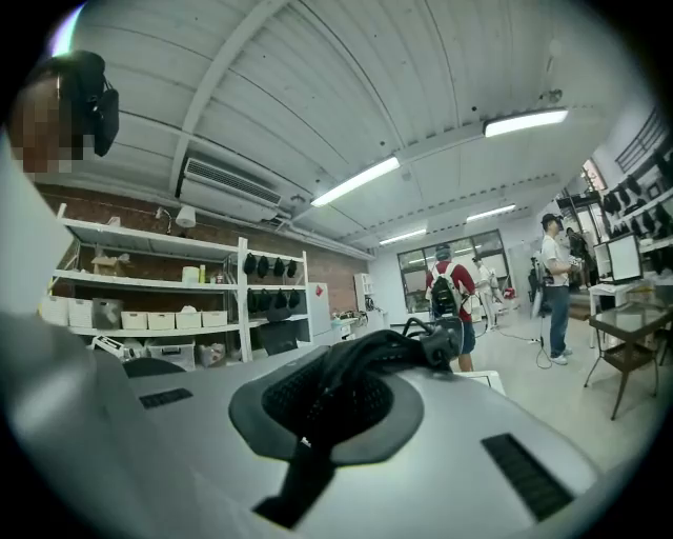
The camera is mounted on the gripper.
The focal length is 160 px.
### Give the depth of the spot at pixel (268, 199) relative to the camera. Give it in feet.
6.7 feet

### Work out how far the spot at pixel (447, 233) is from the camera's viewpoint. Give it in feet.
15.2 feet

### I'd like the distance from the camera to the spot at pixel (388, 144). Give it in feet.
5.4 feet

